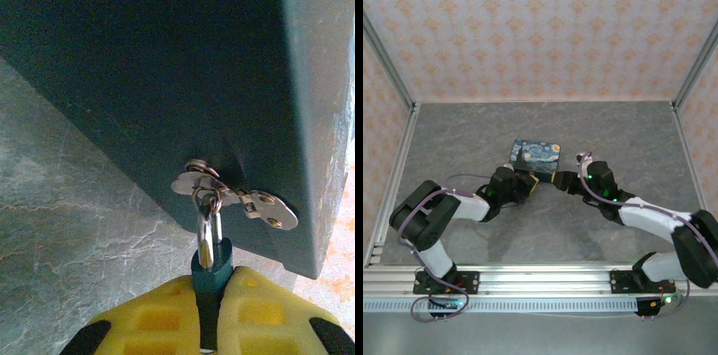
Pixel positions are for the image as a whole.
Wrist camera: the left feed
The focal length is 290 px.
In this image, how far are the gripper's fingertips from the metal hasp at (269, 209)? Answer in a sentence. The metal hasp at (269, 209) sits 32 millimetres from the gripper's fingertips.
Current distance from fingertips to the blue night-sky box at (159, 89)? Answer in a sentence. The gap between the jaw tips and the blue night-sky box at (159, 89) is about 64 millimetres.
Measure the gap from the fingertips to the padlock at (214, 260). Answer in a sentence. Measured from the fingertips, the padlock at (214, 260) is 18 millimetres away.
